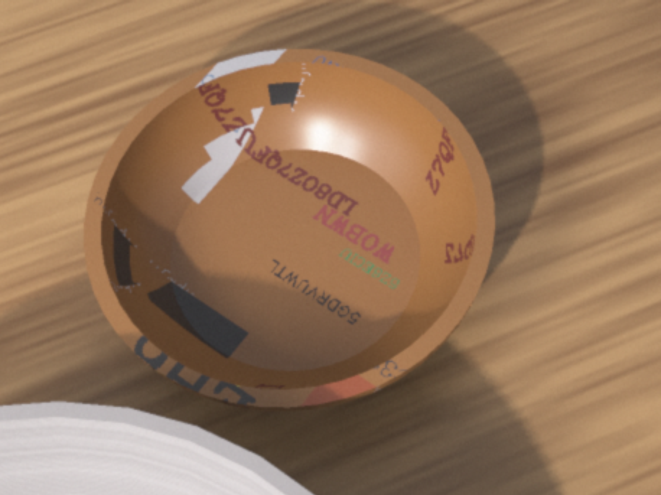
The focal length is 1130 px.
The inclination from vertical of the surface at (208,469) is 23 degrees.
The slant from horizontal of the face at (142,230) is 50 degrees.
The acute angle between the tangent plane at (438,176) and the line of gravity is 35 degrees.
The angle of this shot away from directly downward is 29 degrees.
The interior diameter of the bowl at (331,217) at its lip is 3 inches.
